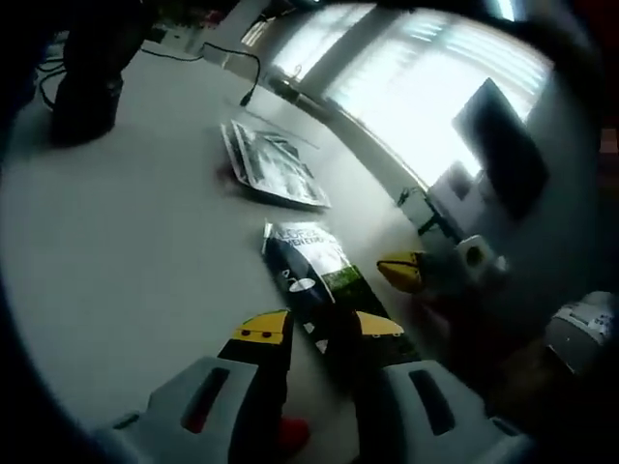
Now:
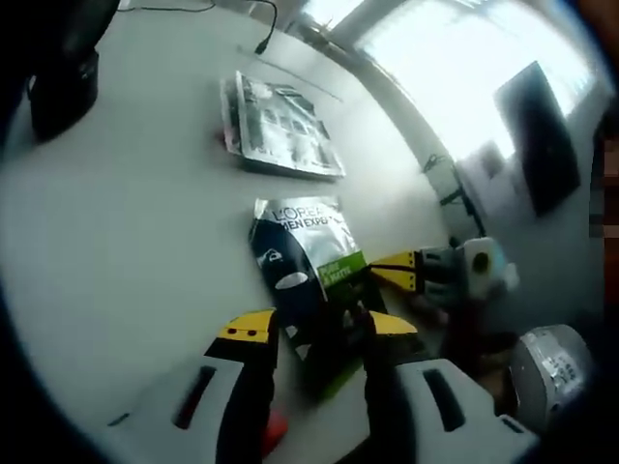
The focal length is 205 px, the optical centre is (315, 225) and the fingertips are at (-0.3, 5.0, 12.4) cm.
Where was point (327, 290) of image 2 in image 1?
[333, 293]
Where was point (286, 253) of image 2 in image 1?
[294, 264]
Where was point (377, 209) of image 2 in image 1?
[362, 235]
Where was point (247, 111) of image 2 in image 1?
[247, 152]
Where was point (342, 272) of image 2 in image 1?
[342, 280]
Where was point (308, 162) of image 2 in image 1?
[300, 195]
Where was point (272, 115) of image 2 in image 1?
[266, 156]
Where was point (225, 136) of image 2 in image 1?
[234, 169]
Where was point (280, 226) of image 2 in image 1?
[286, 243]
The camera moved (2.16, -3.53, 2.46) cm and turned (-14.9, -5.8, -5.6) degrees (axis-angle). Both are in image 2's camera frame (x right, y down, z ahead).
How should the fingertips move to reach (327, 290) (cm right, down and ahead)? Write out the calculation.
Same point in image 1: (333, 293)
Lens distortion: small
Corrected for the turn = (333, 293) rotated by (14.9, 5.8, 5.6) degrees = (349, 240)
Disparity in y = 240 - 290 = -50 px
Pixels from centre = 240 - 225 = 15 px
Depth = (focal length × move down - pixels from centre × move ahead) / disparity = (205 × (-3.53) - 15 × 2.46) / (-50) = (-723.65 - 36.9) / (-50) = -760.55 / (-50) = 15.2 cm
Right of the camera ≈ 0.9 cm
Down from the camera ≈ 5.0 cm
From the fingertips = (right, down, depth) - fingertips = (0.9, 5.0, 15.2) - (-0.3, 5.0, 12.4) = (1.2, 0.0, 2.8) cm
Is that point where the fingertips would close? no
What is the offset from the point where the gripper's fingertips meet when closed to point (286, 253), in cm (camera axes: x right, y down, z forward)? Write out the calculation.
Same point in image 1: (294, 264)
Lens distortion: small
Corrected for the turn = (294, 264) rotated by (14.9, 5.8, 5.6) degrees = (314, 209)
Disparity in y = 209 - 253 = -44 px
Pixels from centre = 209 - 225 = -16 px
Depth = (focal length × move down - pixels from centre × move ahead) / disparity = (205 × (-3.53) - (-16) × 2.46) / (-44) = (-723.65 - (-39.36)) / (-44) = -684.29 / (-44) = 15.6 cm
Right of the camera = (x - centre x) × depth / focal length = (286 - 315) × 15.6 / 205 = -2.2 cm
Down from the camera = (y - centre y) × depth / focal length = (253 - 225) × 15.6 / 205 = 2.1 cm
From the fingertips = (right, down, depth) - fingertips = (-2.2, 2.1, 15.6) - (-0.3, 5.0, 12.4) = (-1.9, -2.9, 3.2) cm
Is that point where the fingertips would close? no
